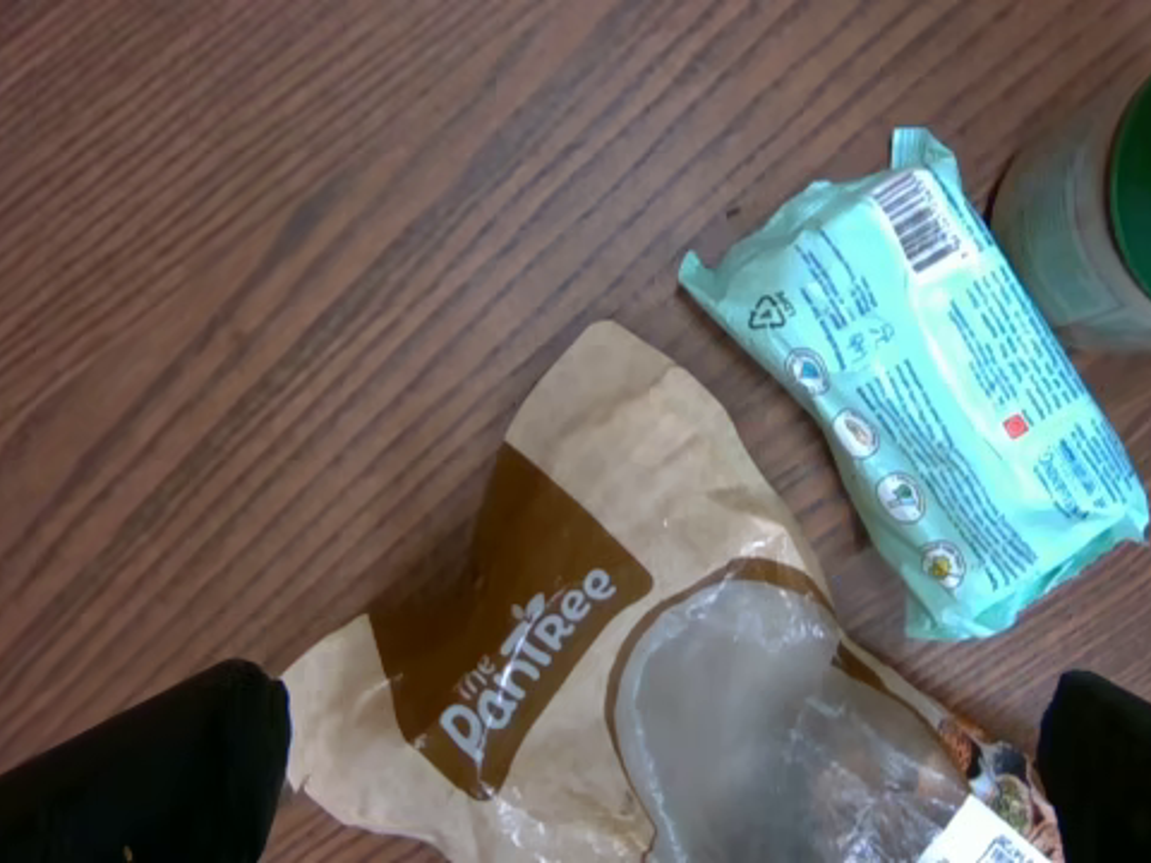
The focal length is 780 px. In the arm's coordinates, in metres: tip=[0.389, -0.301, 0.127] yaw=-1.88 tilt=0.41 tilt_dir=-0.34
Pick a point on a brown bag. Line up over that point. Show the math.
Brown bag: pixel (555, 598)
Going straight down, the gripper lands at: (642, 551)
Gap right in the picture ≈ -0.021 m
Gap up in the picture ≈ -0.010 m
Picture right, in the arm's axes = (cos(yaw), sin(yaw)) = (cos(-1.88), sin(-1.88)) = (-0.304, -0.953)
Picture up, in the arm's axes = (-sin(yaw), cos(yaw)) = (0.953, -0.304)
Move = gap right * picture right + gap up * picture up = -0.021 * (-0.304, -0.953) + (-0.010) * (0.953, -0.304) = (-0.003, 0.023) m
Goal = tip + move = (0.389, -0.301) + (-0.003, 0.023) = (0.386, -0.278) m
Length of the move = sqrt((-0.003)^2 + 0.023^2) = 0.023 m
Already lined up (within 0.02 m)? 0.023 >= 0.02, so no
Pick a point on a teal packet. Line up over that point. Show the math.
Teal packet: pixel (926, 382)
Going straight down, the gripper lands at: (642, 551)
Gap right in the picture ≈ 0.073 m
Gap up in the picture ≈ 0.043 m
Picture right, in the arm's axes = (cos(yaw), sin(yaw)) = (cos(-1.88), sin(-1.88)) = (-0.304, -0.953)
Picture up, in the arm's axes = (-sin(yaw), cos(yaw)) = (0.953, -0.304)
Move = gap right * picture right + gap up * picture up = 0.073 * (-0.304, -0.953) + 0.043 * (0.953, -0.304) = (0.019, -0.083) m
Goal = tip + move = (0.389, -0.301) + (0.019, -0.083) = (0.408, -0.384) m
Length of the move = sqrt(0.019^2 + (-0.083)^2) = 0.085 m
Already lined up (within 0.02 m)? 0.085 >= 0.02, so no
